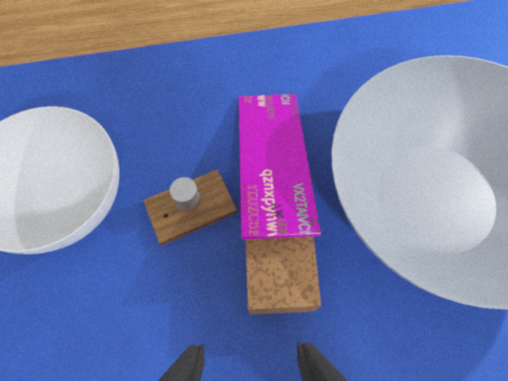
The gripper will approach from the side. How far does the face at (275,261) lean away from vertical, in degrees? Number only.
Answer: 90
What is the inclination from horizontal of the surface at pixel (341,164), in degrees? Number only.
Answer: 55
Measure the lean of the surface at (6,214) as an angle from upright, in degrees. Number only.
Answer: 36
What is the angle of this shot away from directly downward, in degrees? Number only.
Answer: 23
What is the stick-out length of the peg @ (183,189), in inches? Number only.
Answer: 1.1
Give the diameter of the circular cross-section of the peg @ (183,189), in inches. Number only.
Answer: 1.0
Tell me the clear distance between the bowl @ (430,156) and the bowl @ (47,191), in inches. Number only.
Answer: 7.5
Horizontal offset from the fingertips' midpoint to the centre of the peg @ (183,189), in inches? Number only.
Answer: 6.3
